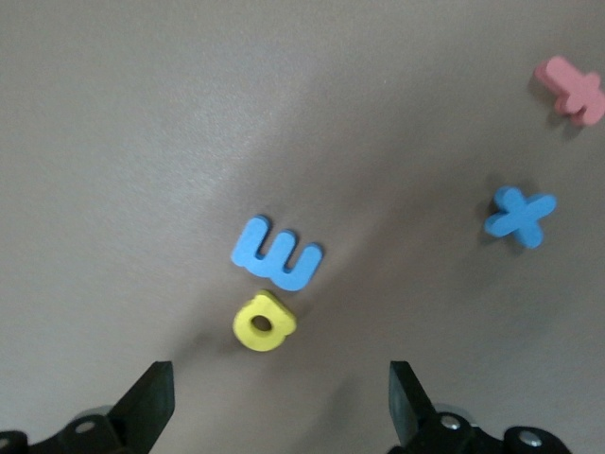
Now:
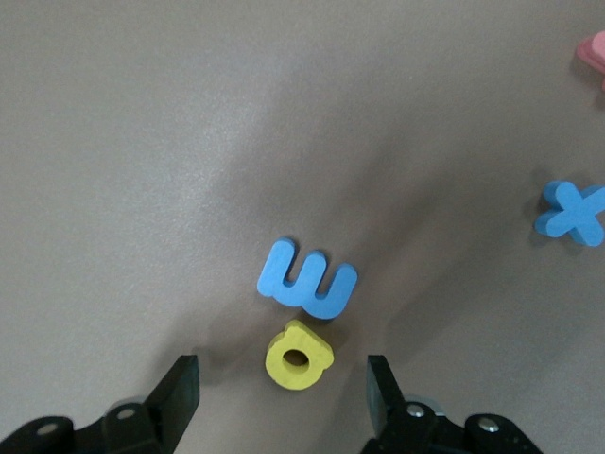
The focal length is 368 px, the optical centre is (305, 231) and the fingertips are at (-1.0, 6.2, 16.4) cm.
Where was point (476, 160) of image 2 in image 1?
[438, 161]
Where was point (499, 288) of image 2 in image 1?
[449, 280]
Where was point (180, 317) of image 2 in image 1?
[161, 279]
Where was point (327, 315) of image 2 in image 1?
[292, 288]
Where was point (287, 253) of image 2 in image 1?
[261, 230]
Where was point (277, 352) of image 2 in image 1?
[245, 316]
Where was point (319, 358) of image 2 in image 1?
[282, 325]
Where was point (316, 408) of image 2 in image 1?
[278, 368]
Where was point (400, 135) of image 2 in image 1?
[371, 133]
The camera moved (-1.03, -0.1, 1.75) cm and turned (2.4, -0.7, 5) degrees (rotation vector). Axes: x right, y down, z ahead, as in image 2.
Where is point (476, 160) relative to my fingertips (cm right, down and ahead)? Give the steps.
Match in image 1: (438, 161)
Lens distortion: small
Corrected for the turn = (438, 161) rotated by (-2.4, 0.7, -5) degrees = (436, 165)
Parallax in x = 436 - 476 = -40 px
Pixels from centre = 436 - 305 = 131 px
Depth = (focal length × move right - pixels from centre × move ahead) / parallax = (368 × (-1.03) - 131 × 1.75) / (-40) = (-379.04 - 229.25) / (-40) = -608.29 / (-40) = 15.2 cm
Right of the camera ≈ 7.2 cm
Down from the camera ≈ -3.0 cm
Offset = (right, down, depth) - fingertips = (7.2, -3.0, 15.2) - (-1.0, 6.2, 16.4) = (8.2, -9.2, -1.2) cm
If I closed now, would that point be between the fingertips? no
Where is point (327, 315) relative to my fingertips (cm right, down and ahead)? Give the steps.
Match in image 1: (292, 288)
Lens distortion: small
Corrected for the turn = (292, 288) rotated by (-2.4, 0.7, -5) degrees = (302, 305)
Parallax in x = 302 - 327 = -25 px
Pixels from centre = 302 - 305 = -3 px
Depth = (focal length × move right - pixels from centre × move ahead) / parallax = (368 × (-1.03) - (-3) × 1.75) / (-25) = (-379.04 - (-5.25)) / (-25) = -373.79 / (-25) = 15.0 cm
Right of the camera = (x - centre x) × depth / focal length = (327 - 305) × 15.0 / 368 = 0.9 cm
Down from the camera = (y - centre y) × depth / focal length = (315 - 231) × 15.0 / 368 = 3.4 cm
Offset = (right, down, depth) - fingertips = (0.9, 3.4, 15.0) - (-1.0, 6.2, 16.4) = (1.9, -2.8, -1.4) cm
If I closed now, would that point be between the fingertips? no
